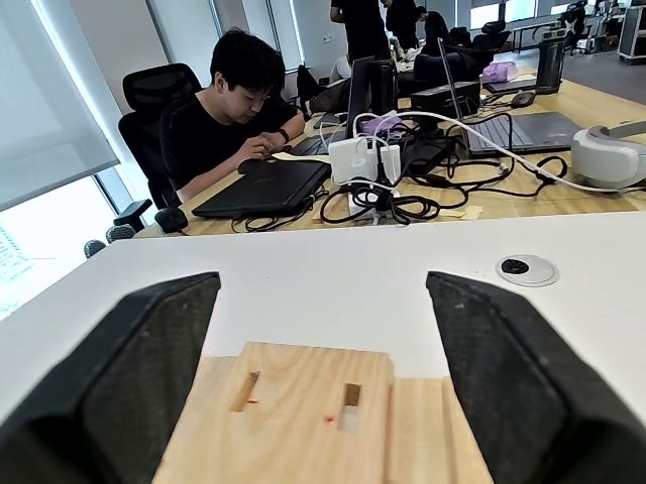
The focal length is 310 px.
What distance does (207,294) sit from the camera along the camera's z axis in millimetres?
93

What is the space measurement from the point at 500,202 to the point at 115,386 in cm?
55.5

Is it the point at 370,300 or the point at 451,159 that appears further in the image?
the point at 451,159

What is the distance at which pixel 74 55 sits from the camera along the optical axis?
1.323 metres

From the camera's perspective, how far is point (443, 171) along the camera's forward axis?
653 millimetres

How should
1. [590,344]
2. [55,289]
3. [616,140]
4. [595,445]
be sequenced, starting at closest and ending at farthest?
1. [595,445]
2. [590,344]
3. [616,140]
4. [55,289]

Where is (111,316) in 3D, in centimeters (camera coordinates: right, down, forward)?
(-4.6, 1.2, 6.6)

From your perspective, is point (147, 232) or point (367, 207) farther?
point (147, 232)

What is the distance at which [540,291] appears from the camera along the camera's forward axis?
0.998ft

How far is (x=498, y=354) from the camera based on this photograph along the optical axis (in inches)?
2.55

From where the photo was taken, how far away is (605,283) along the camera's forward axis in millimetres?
296

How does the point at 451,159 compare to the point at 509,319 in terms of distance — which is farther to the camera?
the point at 451,159

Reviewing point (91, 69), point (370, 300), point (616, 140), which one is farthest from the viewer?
point (91, 69)

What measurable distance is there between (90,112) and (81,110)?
0.131 ft

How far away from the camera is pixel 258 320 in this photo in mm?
355

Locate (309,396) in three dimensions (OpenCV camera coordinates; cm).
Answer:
(-1.0, 10.5, 23.5)

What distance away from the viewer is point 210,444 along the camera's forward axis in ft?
0.717

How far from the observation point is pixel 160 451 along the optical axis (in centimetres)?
6.8

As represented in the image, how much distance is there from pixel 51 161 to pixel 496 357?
74.58 inches

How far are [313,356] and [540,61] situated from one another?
1.435 m

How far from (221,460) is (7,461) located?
199 mm

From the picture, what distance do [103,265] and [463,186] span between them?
2.252 ft

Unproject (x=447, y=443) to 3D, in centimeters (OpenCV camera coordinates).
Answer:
(7.6, 11.2, 18.8)
